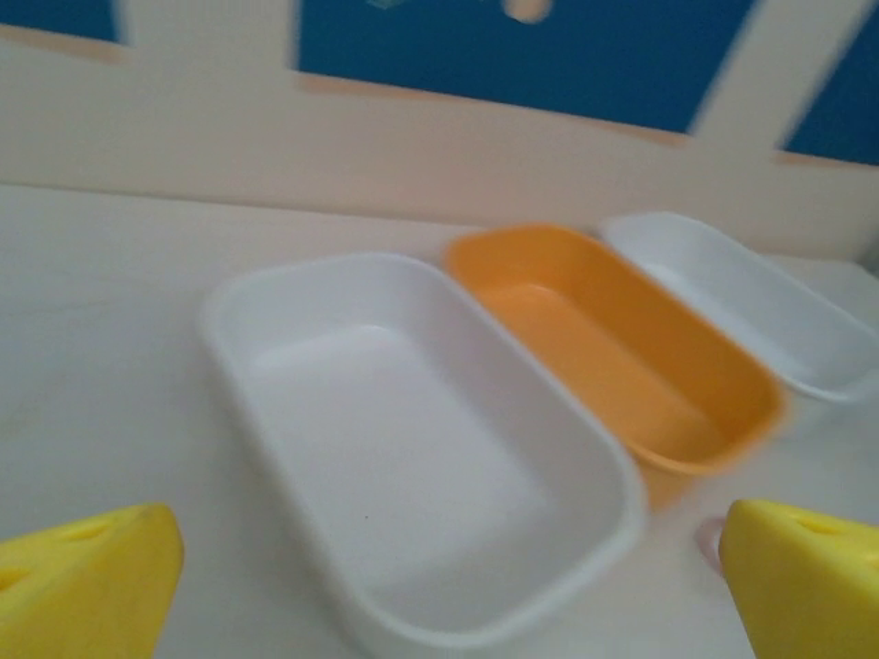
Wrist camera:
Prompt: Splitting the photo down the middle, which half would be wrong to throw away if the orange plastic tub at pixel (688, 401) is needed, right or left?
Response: right

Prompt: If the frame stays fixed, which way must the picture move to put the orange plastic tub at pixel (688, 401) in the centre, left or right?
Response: left

